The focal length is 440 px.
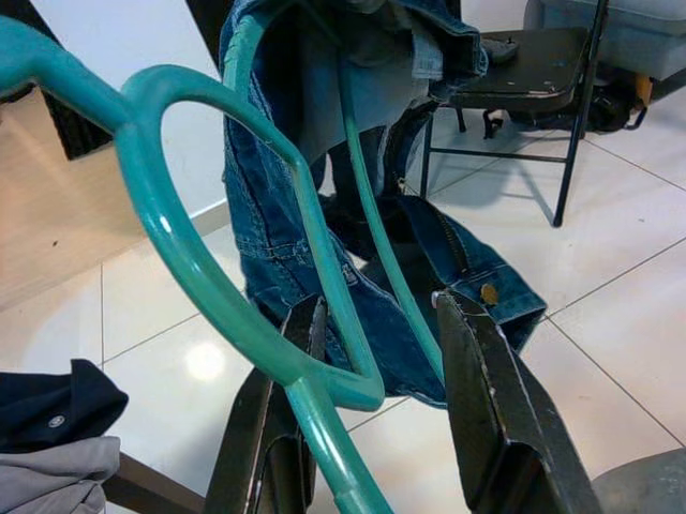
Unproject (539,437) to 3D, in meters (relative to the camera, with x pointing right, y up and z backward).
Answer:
(0.030, -0.028, -0.066)

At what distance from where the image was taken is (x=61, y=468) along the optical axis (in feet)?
1.17

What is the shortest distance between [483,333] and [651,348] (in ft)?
3.37

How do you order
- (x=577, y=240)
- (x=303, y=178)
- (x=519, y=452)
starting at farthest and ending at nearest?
(x=577, y=240), (x=303, y=178), (x=519, y=452)

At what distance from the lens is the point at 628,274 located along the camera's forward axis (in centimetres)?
101.4

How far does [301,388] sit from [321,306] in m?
0.04

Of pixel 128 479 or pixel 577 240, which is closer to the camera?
pixel 128 479

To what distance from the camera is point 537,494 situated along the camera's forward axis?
0.205ft

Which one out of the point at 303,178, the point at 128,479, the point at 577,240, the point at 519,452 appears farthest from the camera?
the point at 577,240

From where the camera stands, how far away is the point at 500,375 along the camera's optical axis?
75 mm

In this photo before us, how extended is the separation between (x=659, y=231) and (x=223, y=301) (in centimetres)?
129.6

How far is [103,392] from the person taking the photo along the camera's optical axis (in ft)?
1.34

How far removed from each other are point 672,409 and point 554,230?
50.1cm

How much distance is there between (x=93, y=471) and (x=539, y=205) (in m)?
1.20

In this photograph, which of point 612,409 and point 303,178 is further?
point 612,409

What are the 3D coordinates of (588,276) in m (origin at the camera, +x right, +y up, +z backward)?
(0.593, -0.056, -1.037)

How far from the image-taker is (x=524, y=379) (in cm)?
7.5

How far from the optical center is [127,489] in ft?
1.66

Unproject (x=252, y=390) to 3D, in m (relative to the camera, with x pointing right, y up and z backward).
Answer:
(-0.016, -0.024, -0.075)

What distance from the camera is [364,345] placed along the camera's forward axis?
10.4cm

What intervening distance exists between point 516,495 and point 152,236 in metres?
0.07

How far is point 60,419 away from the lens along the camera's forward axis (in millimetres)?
381

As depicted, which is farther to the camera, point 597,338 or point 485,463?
point 597,338
